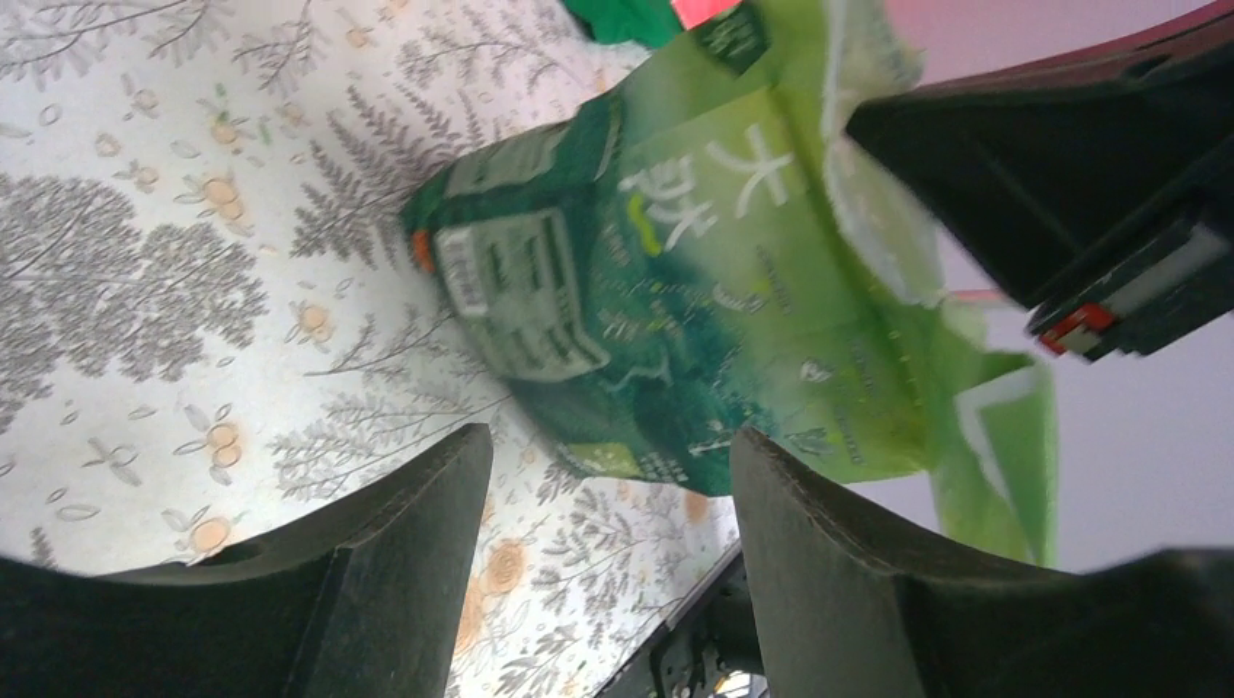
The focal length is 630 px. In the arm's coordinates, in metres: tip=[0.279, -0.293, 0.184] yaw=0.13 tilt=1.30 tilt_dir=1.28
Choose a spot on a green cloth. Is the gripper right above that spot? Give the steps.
Green cloth: at (649, 29)
Going straight down, the gripper lands at: (254, 452)
Gap right in the picture ≈ 0.243 m
Gap up in the picture ≈ 0.340 m
Picture right, in the arm's axes = (cos(yaw), sin(yaw)) = (cos(0.13), sin(0.13)) = (0.992, 0.130)
Picture up, in the arm's axes = (-sin(yaw), cos(yaw)) = (-0.130, 0.992)
Move = gap right × picture right + gap up × picture up = 0.243 × (0.992, 0.130) + 0.340 × (-0.130, 0.992) = (0.197, 0.369) m
Goal = tip + move = (0.279, -0.293) + (0.197, 0.369) = (0.476, 0.076) m
Distance to move = √(0.197² + 0.369²) = 0.418 m
Lined up (within 0.02 m)? 0.418 ≥ 0.02, so no
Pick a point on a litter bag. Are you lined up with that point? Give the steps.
Litter bag: at (678, 253)
Going straight down, the gripper lands at: (254, 452)
Gap right in the picture ≈ 0.067 m
Gap up in the picture ≈ 0.071 m
Picture right, in the arm's axes = (cos(yaw), sin(yaw)) = (cos(0.13), sin(0.13)) = (0.992, 0.130)
Picture up, in the arm's axes = (-sin(yaw), cos(yaw)) = (-0.130, 0.992)
Move = gap right × picture right + gap up × picture up = 0.067 × (0.992, 0.130) + 0.071 × (-0.130, 0.992) = (0.057, 0.079) m
Goal = tip + move = (0.279, -0.293) + (0.057, 0.079) = (0.336, -0.214) m
Distance to move = √(0.057² + 0.079²) = 0.097 m
Lined up (within 0.02 m)? 0.097 ≥ 0.02, so no
